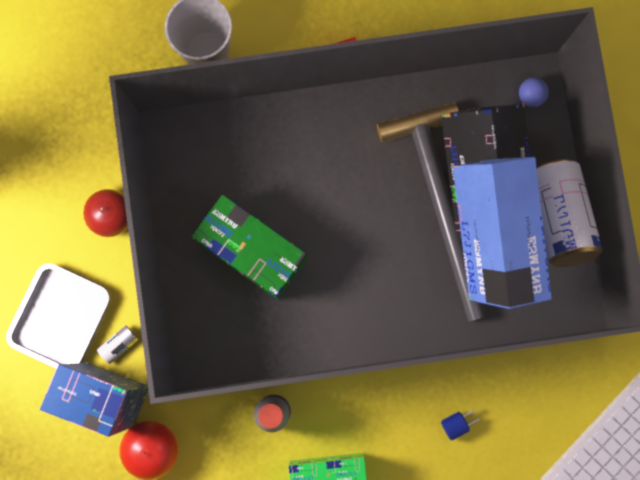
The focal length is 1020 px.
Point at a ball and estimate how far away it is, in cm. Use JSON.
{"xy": [533, 92], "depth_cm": 137.2}
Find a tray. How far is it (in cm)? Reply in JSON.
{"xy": [59, 317], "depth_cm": 137.7}
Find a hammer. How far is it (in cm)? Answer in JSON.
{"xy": [436, 188], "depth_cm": 137.2}
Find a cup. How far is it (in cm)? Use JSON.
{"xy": [199, 30], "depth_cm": 141.1}
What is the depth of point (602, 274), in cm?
135.8
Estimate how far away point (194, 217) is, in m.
1.392
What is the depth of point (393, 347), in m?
1.373
